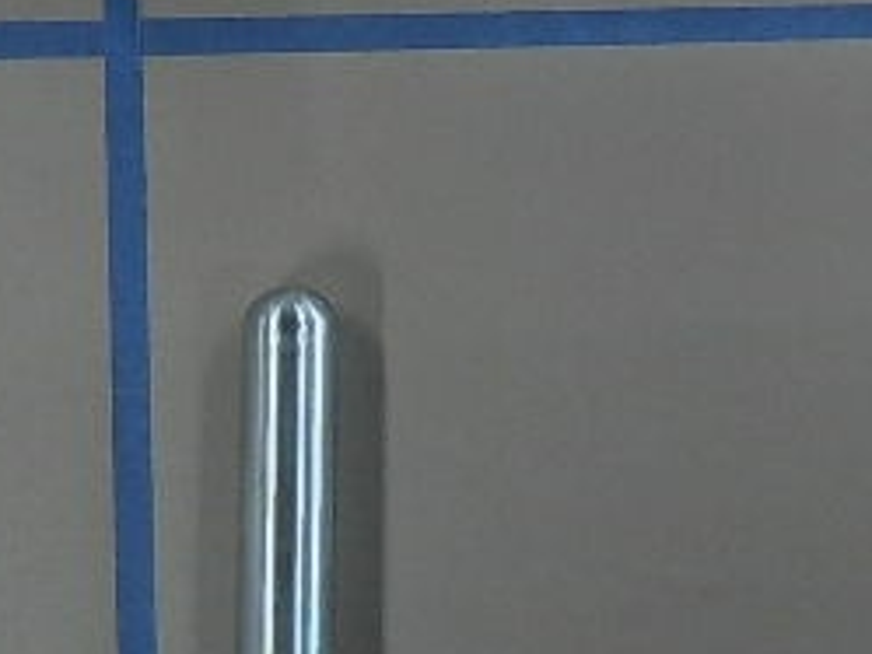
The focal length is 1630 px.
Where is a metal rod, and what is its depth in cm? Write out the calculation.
Pixel: (292, 330)
Edges: (239, 642), (326, 644)
Size in pixels = sqrt((326 - 239)^2 + (644 - 642)^2) = 87 px
Actual size: about 2.2 cm
Depth = focal length * actual size / size in pixels = 1630 * 2.2 / 87 = 41.2 cm
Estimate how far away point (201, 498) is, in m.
0.424
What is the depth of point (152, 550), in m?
0.423
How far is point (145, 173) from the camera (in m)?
0.427
